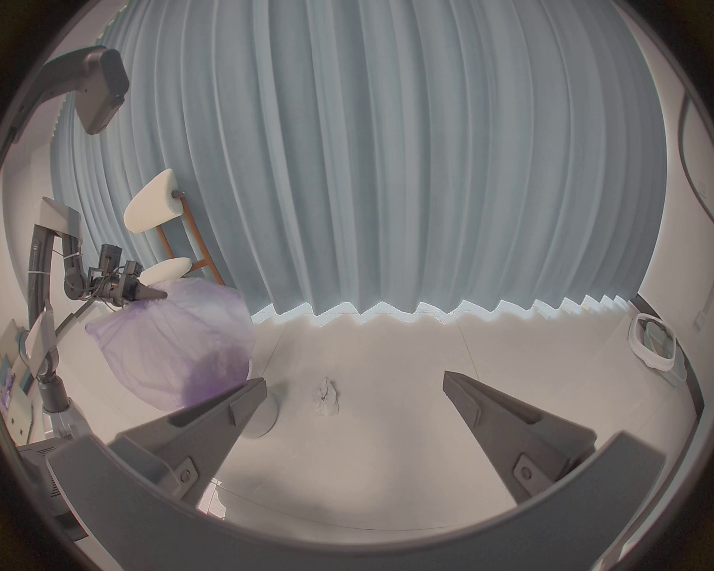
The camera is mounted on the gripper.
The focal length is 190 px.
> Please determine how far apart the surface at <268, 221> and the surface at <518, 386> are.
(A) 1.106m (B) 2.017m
A
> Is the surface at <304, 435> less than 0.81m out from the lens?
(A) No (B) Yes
B
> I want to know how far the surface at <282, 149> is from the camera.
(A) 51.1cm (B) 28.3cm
A
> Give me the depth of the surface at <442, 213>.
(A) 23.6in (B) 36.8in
A
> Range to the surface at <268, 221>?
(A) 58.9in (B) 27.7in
B
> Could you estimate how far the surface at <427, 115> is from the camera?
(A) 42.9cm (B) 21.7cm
A
